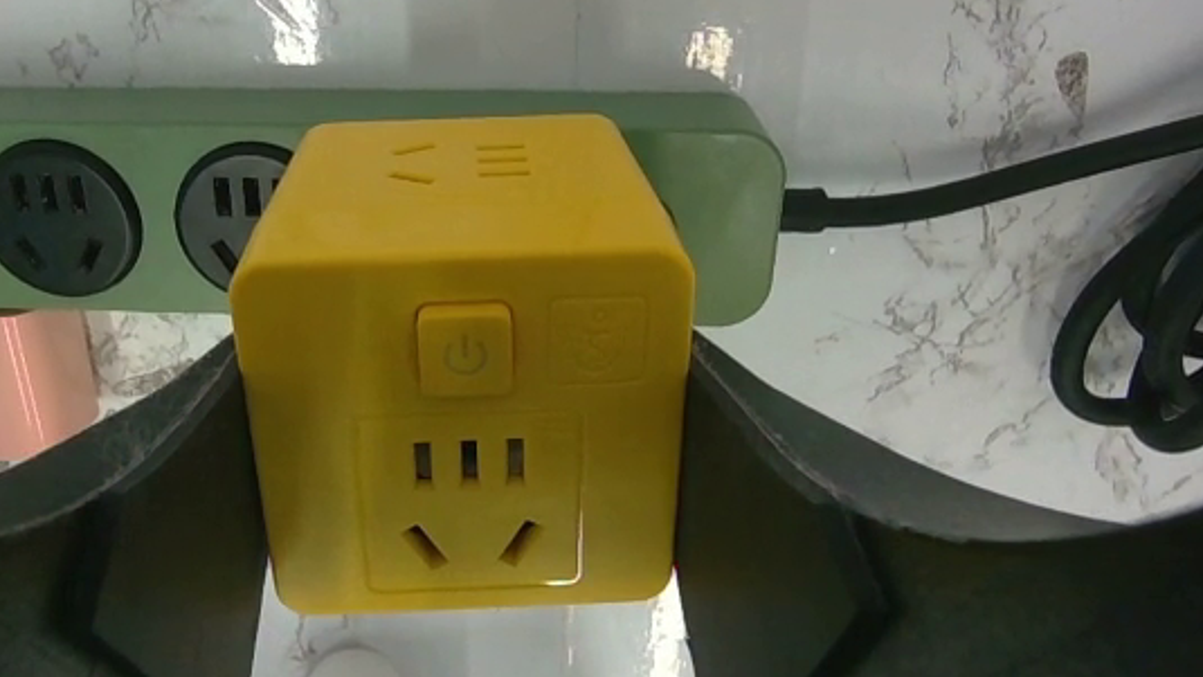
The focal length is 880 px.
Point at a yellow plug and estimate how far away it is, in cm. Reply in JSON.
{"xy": [464, 293], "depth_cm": 11.0}
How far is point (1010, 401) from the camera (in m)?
0.229
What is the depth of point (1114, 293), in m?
0.200
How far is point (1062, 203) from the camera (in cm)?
20.8
